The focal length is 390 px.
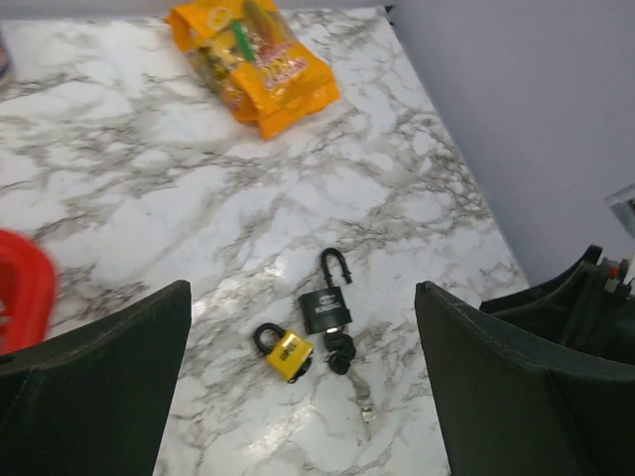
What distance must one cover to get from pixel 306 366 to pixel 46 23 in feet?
1.614

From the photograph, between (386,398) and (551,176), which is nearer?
(386,398)

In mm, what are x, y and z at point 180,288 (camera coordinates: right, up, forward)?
(-50, -16, 138)

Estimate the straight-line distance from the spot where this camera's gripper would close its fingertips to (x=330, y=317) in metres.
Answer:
0.318

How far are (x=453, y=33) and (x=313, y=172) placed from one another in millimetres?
385

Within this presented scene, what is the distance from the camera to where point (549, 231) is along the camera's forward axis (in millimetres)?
659

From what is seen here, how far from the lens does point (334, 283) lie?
50.9 centimetres

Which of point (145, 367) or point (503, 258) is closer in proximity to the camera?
point (145, 367)

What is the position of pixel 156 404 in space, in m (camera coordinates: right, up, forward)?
(-0.049, -0.049, 0.116)

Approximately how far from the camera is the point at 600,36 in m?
0.515

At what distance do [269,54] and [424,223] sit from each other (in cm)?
33.0

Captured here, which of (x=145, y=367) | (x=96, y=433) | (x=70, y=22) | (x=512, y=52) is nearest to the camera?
(x=96, y=433)

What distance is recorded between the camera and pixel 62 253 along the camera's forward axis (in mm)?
383

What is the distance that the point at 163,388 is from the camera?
12.2 centimetres

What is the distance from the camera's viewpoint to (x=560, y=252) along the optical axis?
656mm

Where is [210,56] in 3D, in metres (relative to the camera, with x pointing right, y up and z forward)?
(-0.132, 0.225, 0.465)

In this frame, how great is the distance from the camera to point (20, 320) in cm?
16.0

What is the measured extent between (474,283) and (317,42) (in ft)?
1.514

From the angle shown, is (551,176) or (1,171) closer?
(1,171)

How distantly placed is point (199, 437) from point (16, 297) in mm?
286

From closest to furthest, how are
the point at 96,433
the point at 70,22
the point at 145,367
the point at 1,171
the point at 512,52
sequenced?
1. the point at 96,433
2. the point at 145,367
3. the point at 1,171
4. the point at 70,22
5. the point at 512,52

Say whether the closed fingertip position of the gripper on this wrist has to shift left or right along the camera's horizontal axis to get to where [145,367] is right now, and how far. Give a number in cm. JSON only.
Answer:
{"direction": "left", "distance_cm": 4.3}

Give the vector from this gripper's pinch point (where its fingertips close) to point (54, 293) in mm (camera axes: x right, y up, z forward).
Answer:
(-113, -4, 23)

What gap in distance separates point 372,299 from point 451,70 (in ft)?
1.501

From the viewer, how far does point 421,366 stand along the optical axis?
0.529m

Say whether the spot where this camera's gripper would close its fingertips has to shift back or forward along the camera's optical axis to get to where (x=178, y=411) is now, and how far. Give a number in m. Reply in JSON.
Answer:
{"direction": "forward", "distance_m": 0.239}

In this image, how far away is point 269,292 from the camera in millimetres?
466
